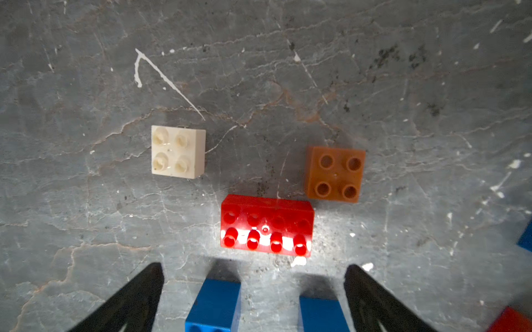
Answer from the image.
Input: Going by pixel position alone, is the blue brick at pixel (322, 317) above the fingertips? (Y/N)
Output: N
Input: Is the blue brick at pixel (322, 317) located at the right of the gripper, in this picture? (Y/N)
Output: Y
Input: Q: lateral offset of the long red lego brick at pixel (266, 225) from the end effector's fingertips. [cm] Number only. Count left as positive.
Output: -0.6
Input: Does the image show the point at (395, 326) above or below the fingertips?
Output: below
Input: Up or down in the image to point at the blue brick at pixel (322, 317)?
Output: down
